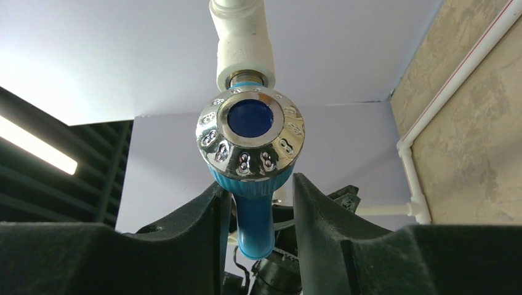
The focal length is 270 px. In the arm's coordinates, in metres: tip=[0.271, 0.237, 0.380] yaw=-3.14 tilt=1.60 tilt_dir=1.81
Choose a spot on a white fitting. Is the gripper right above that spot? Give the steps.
White fitting: at (245, 46)
Spot straight below the gripper: right of the image
Error right in the image ≈ -0.024 m
Error up in the image ≈ -0.076 m
Image right, in the arm's axes = (cos(yaw), sin(yaw)) = (cos(-3.14), sin(-3.14)) = (-1.000, -0.002)
Image up, in the arm's axes = (-sin(yaw), cos(yaw)) = (0.002, -1.000)
Move = error right * image right + error up * image up = -0.024 * (-1.000, -0.002) + (-0.076) * (0.002, -1.000) = (0.024, 0.076) m
New position = tip + move = (0.271, 0.237) + (0.024, 0.076) = (0.295, 0.313) m
Distance to move = sqrt(0.024^2 + 0.076^2) = 0.080 m
Lined up (within 0.02 m)? 0.080 >= 0.02, so no
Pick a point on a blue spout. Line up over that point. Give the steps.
Blue spout: at (254, 224)
Spot straight below the gripper: right of the image
Error right in the image ≈ -0.017 m
Error up in the image ≈ 0.027 m
Image right, in the arm's axes = (cos(yaw), sin(yaw)) = (cos(-3.14), sin(-3.14)) = (-1.000, -0.002)
Image up, in the arm's axes = (-sin(yaw), cos(yaw)) = (0.002, -1.000)
Move = error right * image right + error up * image up = -0.017 * (-1.000, -0.002) + 0.027 * (0.002, -1.000) = (0.017, -0.027) m
New position = tip + move = (0.271, 0.237) + (0.017, -0.027) = (0.288, 0.210) m
Distance to move = sqrt(0.017^2 + (-0.027)^2) = 0.032 m
Lined up to begin with (within 0.02 m)? 0.032 >= 0.02, so no
